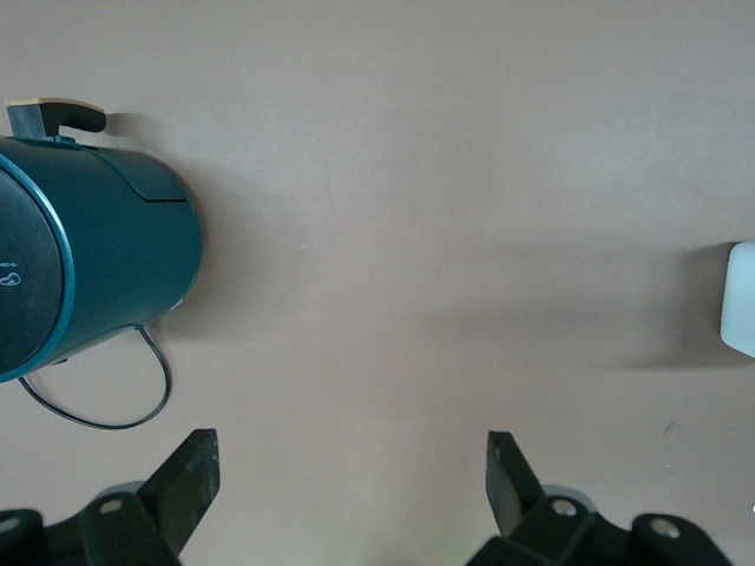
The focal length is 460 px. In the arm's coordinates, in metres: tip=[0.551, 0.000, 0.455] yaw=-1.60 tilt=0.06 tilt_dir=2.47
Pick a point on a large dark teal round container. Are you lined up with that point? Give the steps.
Large dark teal round container: pixel (100, 236)
Going straight down, the gripper lands at: (386, 287)
Offset right in the image: about -0.239 m
Offset up in the image: about 0.079 m
Image right, in the arm's axes = (cos(yaw), sin(yaw)) = (cos(-1.60), sin(-1.60)) = (-0.029, -1.000)
Image up, in the arm's axes = (-sin(yaw), cos(yaw)) = (1.000, -0.029)
Move = offset right * image right + offset up * image up = -0.239 * (-0.029, -1.000) + 0.079 * (1.000, -0.029) = (0.086, 0.237) m
Target = tip + move = (0.551, 0.000) + (0.086, 0.237) = (0.637, 0.237) m
Length of the move = sqrt(0.086^2 + 0.237^2) = 0.252 m
Lined up (within 0.02 m)? 0.252 >= 0.02, so no
